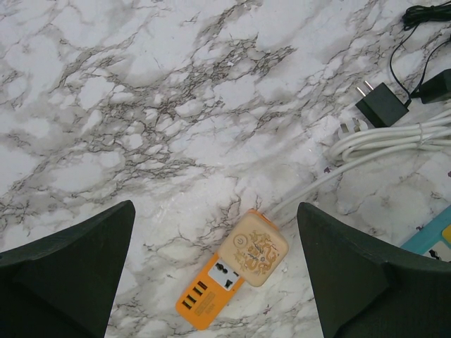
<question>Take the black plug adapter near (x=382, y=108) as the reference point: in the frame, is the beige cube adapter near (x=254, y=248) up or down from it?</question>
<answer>down</answer>
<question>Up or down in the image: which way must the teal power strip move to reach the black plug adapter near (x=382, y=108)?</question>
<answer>up</answer>
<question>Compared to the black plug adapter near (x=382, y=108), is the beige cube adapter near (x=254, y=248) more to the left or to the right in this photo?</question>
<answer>left</answer>
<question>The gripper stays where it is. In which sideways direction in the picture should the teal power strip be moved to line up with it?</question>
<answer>left</answer>
